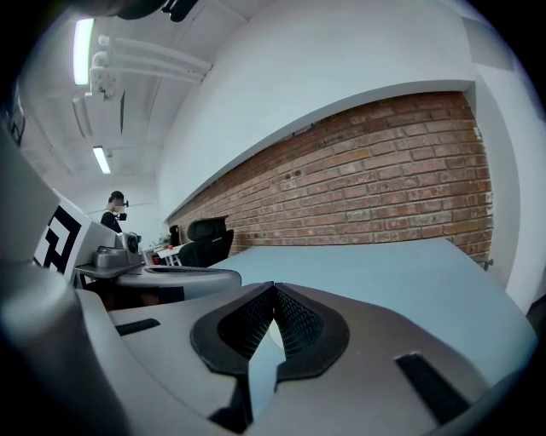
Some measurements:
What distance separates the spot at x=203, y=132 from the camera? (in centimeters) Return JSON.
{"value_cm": 100.8}
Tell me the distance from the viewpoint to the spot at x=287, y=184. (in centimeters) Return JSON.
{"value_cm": 76.0}
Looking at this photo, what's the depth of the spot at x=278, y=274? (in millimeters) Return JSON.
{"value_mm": 494}
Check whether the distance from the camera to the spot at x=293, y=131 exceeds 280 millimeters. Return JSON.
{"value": true}
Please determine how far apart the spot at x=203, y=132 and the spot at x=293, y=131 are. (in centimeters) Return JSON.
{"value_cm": 94.2}
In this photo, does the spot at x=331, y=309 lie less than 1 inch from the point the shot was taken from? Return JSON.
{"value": false}
